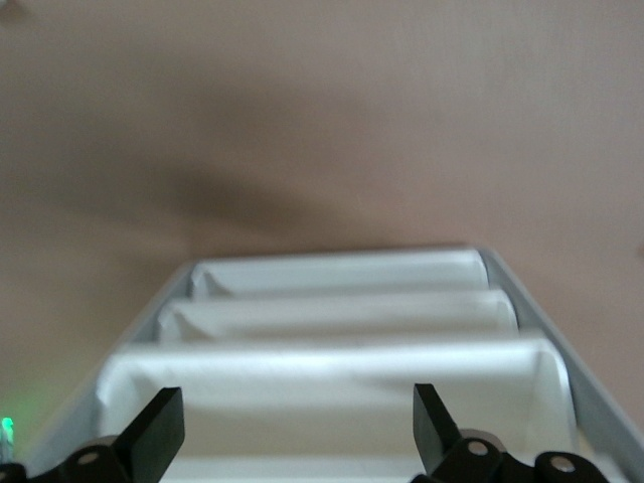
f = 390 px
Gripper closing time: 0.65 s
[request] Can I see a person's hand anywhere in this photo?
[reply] No, there's no hand
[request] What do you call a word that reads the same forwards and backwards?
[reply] A word that reads the same both ways is called a palindrome.
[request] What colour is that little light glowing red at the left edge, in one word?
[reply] Green
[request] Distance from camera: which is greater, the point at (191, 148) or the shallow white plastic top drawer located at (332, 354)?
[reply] The point at (191, 148)
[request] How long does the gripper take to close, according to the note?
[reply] 0.65 s
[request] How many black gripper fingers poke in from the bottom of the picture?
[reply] Two
